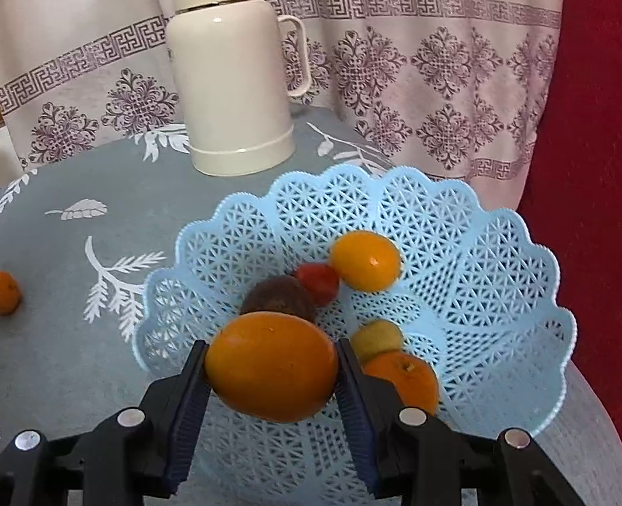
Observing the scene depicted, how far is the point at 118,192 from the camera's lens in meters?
0.36

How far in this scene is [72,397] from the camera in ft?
0.57

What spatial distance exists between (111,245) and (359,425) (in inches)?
11.22

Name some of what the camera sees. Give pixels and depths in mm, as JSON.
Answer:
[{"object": "cream flask", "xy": [237, 82], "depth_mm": 320}, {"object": "pale blue lattice basket", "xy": [480, 252], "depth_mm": 205}, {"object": "large orange fruit", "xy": [273, 367], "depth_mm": 94}, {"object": "dark brown fruit", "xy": [278, 298], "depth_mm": 191}, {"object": "small yellowish fruit", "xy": [378, 339], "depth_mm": 173}, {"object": "small red tomato", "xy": [318, 281], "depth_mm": 209}]

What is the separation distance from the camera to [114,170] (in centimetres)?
41.1

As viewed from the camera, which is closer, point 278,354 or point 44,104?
point 278,354

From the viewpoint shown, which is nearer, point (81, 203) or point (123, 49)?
point (81, 203)

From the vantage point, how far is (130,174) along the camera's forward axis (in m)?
0.40

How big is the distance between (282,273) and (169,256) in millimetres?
99

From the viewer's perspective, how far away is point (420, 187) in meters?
0.23

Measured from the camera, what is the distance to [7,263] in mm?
283

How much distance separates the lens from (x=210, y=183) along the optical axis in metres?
0.36

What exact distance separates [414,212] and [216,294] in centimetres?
14.0

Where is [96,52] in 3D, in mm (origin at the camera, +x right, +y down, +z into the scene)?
(-338, -331, 441)

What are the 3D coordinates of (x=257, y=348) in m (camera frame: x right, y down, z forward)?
(-0.014, 0.026, 0.095)

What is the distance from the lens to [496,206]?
88.2 cm

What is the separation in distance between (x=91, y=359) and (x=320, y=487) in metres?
0.17

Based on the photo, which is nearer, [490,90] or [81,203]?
[81,203]
